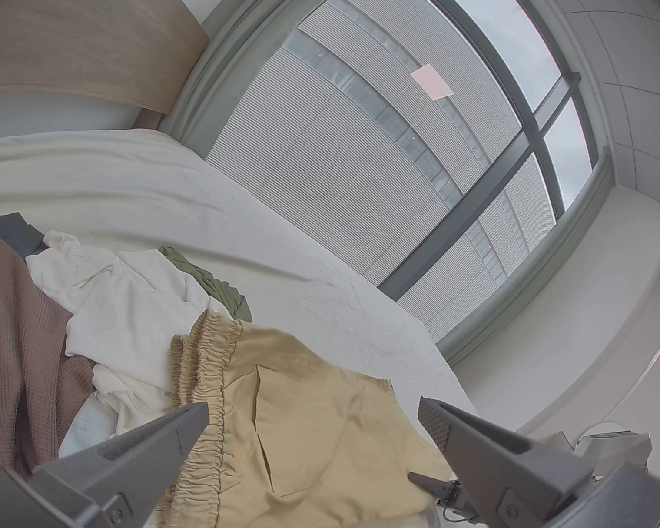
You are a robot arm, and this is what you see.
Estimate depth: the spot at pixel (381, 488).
Approx. 8.4in

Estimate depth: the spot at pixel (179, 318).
Approx. 7.4in

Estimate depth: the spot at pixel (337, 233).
Approx. 51.3in

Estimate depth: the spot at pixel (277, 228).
Approx. 32.1in

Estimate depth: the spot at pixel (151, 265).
Approx. 9.2in

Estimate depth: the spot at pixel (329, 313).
Approx. 22.0in

